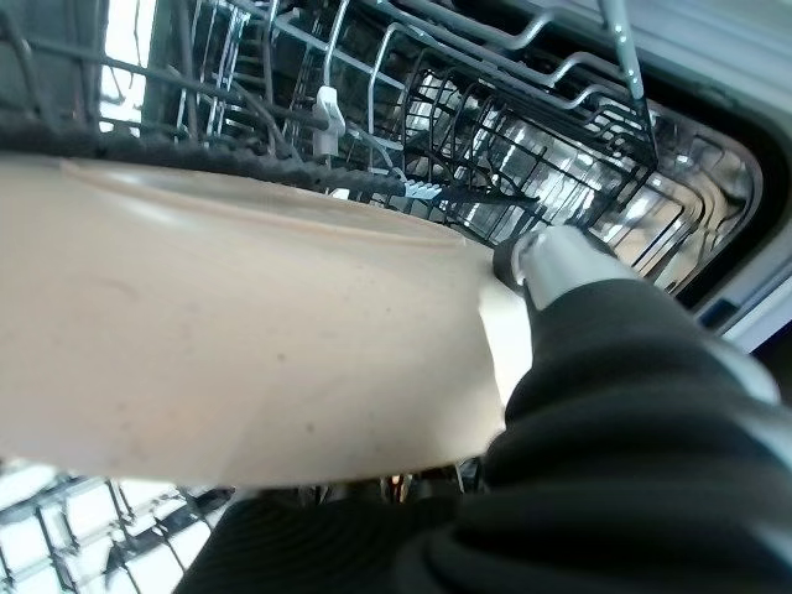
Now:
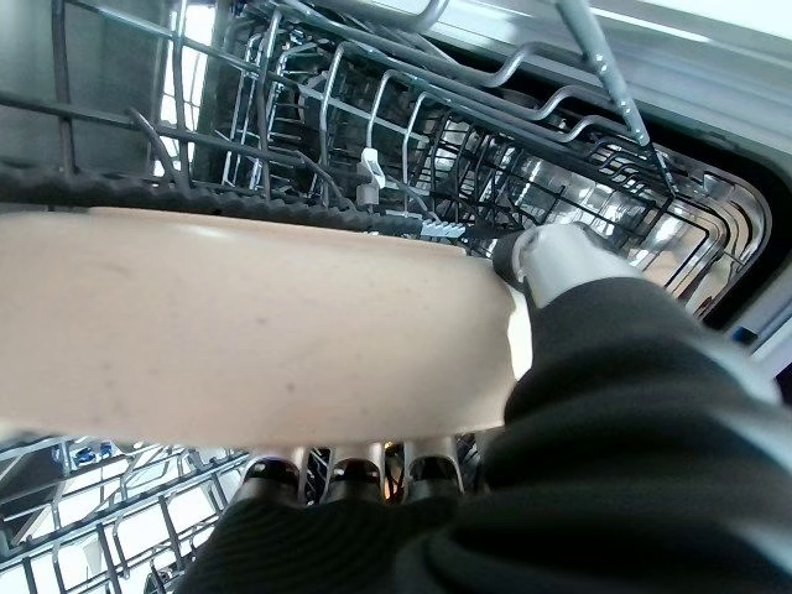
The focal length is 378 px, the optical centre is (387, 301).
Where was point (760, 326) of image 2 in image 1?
[743, 296]
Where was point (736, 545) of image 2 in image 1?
on the gripper
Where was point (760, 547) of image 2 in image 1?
on the gripper
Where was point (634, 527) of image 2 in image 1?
on the gripper
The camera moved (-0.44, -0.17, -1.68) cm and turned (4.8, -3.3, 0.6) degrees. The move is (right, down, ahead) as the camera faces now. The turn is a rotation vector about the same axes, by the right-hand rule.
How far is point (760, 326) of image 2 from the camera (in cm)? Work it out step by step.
Match in image 1: (743, 296)
Lens distortion: small
With the camera's turn undone = (743, 296) rotated by (-4.8, 3.3, -0.6) degrees = (787, 324)
Parallax in x = 787 − 760 = 27 px
Pixels from centre = 787 − 387 = 400 px
Depth = (focal length × move right − pixels from centre × move ahead) ÷ parallax = (378 × (-0.44) − 400 × (-1.68)) ÷ 27 = (-166.32 − (-672)) ÷ 27 = 505.68 ÷ 27 = 18.7 cm
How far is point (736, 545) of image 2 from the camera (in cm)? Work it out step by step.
Match in image 1: it moves with the camera, so can't triangulate
Estimated depth ≈ 3.7 cm
